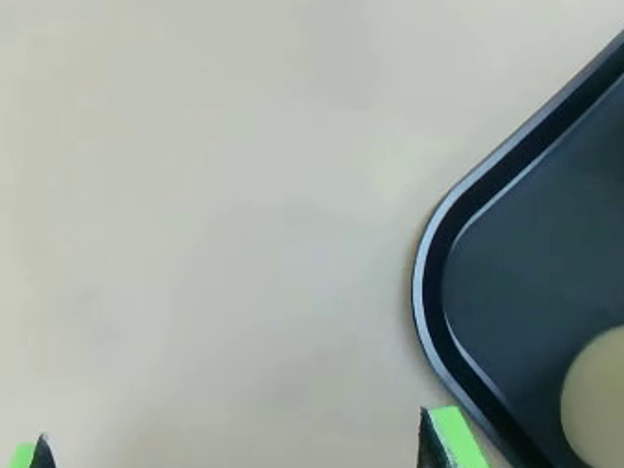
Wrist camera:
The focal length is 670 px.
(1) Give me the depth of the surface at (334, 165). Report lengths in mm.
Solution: approximately 288 millimeters
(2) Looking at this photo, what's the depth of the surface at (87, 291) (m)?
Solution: approximately 0.284 meters
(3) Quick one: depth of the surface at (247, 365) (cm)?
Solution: approximately 27.8 centimeters
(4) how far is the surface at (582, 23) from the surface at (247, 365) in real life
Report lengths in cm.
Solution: approximately 22.2 centimeters
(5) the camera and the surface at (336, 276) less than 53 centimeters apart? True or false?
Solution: true
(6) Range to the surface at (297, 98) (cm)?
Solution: approximately 29.3 centimeters
